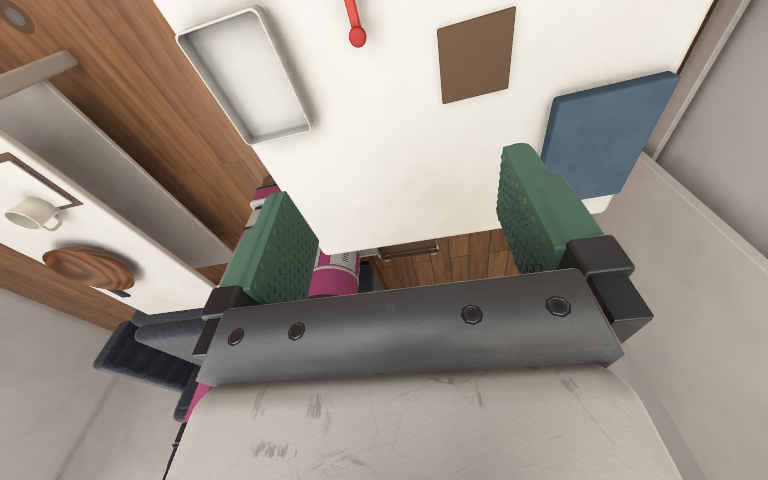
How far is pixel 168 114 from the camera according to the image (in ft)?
3.944

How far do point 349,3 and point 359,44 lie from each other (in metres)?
0.040

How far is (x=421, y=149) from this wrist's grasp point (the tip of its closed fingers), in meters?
0.400

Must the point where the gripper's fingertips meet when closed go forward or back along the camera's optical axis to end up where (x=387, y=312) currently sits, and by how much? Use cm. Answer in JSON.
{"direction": "back", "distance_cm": 6.4}

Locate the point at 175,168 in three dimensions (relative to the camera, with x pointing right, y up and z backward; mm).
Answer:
(-1096, 376, -1416)

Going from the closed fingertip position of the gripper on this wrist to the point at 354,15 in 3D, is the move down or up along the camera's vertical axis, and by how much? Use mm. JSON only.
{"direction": "up", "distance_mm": 252}

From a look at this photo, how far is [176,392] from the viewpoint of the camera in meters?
2.735

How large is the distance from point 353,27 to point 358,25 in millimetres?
11

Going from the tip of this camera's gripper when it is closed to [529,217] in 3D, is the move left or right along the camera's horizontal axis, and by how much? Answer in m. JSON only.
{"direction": "right", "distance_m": 0.042}

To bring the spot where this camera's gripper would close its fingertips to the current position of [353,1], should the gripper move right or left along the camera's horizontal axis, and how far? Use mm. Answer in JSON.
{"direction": "left", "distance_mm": 41}

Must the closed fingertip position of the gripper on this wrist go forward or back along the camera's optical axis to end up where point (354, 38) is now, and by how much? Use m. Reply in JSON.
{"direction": "forward", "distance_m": 0.202}

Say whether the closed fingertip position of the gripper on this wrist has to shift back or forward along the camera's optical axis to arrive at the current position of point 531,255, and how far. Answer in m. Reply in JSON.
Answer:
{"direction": "back", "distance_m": 0.037}

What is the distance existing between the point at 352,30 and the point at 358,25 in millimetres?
14

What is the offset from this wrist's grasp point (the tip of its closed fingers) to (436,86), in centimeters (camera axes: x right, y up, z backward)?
(7.5, 21.8, -28.5)

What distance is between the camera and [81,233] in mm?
1109

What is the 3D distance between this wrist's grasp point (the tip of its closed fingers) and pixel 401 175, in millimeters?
425

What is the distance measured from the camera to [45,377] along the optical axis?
250.3 cm

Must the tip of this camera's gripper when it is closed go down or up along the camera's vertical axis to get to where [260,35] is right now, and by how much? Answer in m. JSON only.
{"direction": "up", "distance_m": 0.257}

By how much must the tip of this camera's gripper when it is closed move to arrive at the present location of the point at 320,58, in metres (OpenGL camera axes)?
(-0.096, 0.242, -0.256)

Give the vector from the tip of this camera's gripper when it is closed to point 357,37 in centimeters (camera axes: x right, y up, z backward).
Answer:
(-3.8, 23.1, -20.2)
